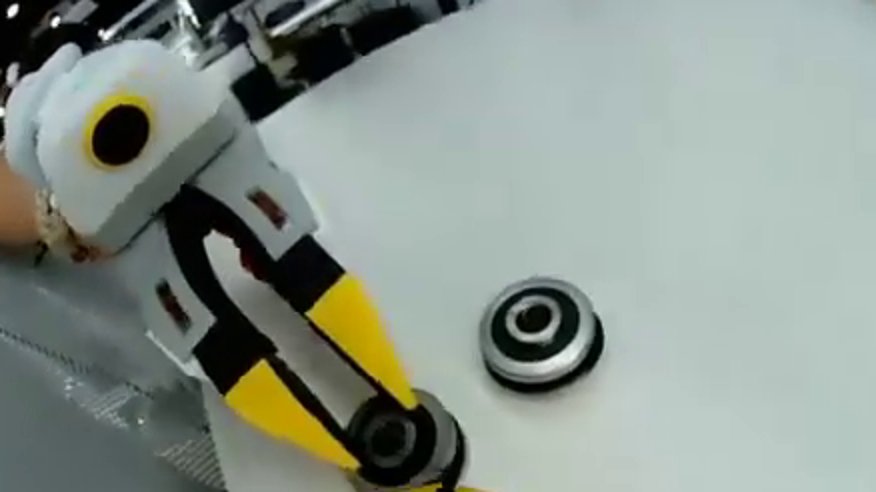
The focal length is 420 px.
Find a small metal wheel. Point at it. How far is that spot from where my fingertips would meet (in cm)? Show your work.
Where the fingertips would meet: at (459, 472), depth: about 12.5 cm
Small metal wheel: at (543, 339), depth: about 13.5 cm
Ahead = object depth - fingertip depth = 13.5 - 12.5 = 1.0 cm
Right of the fingertips: about 2.7 cm
Down from the fingertips: about -4.2 cm
Total distance = sqrt(ahead^2 + right^2 + down^2) = sqrt(1.0^2 + 2.7^2 + (-4.2)^2) = 5.1 cm
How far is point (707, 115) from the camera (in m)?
0.219
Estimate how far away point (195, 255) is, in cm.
15.8
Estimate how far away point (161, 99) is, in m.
0.112
